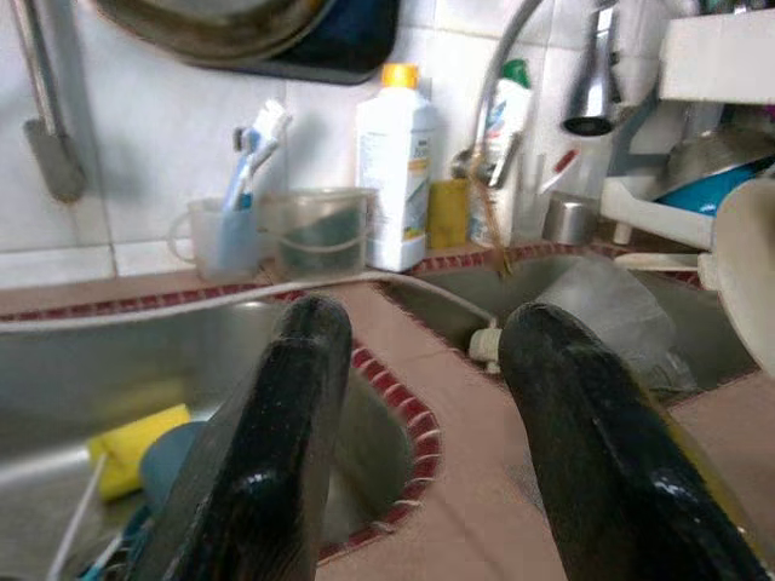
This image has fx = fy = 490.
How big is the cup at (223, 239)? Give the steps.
Real size ~ 10.3 cm
Edges: (167, 239), (259, 239)
Size in pixels = 259 - 167 = 92 px
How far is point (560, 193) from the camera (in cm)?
74.9
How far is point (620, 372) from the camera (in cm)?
7.4
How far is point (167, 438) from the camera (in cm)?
41.6
